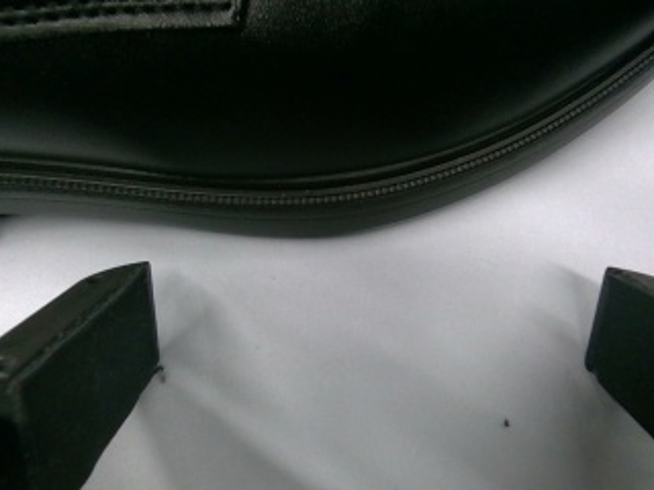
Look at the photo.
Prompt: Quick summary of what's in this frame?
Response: A black shoe with a stitched edge lies across the top of the view on a pale surface, with two dark gripper fingers reaching in from the left and right.

Prompt: please estimate depth for the shoe at pixel <285, 113>
Response: 3.7 in.

Prompt: Tell me if point <137, 35> is nearer to the camera than 6.3 in.
Response: Yes.

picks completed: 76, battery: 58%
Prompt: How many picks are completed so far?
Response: 76 picks

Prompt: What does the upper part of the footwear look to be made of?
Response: It looks like smooth black leather or something similar.

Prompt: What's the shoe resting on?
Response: It's resting on a plain white surface.

